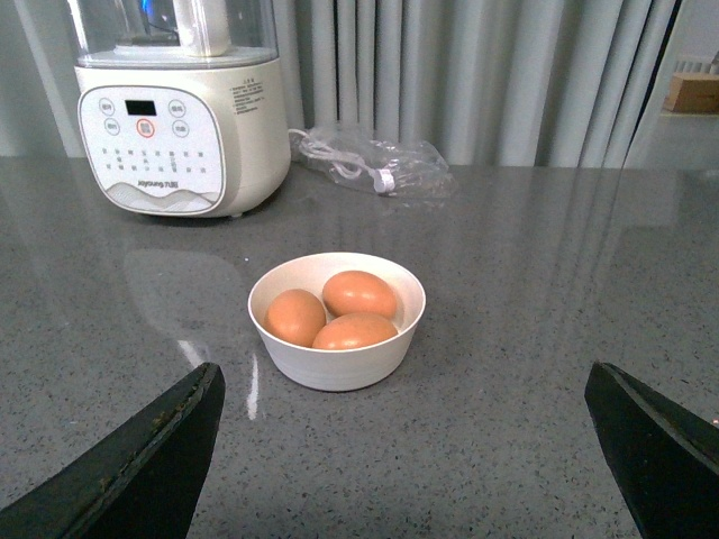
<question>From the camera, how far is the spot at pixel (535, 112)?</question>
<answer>66.3 cm</answer>
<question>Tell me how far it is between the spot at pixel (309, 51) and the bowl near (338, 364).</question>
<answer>55.0 cm</answer>
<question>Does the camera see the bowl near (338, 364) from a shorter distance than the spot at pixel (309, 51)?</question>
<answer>yes</answer>
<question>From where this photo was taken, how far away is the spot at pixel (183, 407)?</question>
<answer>8.3 cm</answer>
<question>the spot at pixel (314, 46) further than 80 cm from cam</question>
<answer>no</answer>
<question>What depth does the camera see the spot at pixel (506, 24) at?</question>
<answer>61.7 cm</answer>
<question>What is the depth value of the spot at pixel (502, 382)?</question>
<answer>29.6 cm</answer>
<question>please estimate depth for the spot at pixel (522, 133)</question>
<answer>68.6 cm</answer>
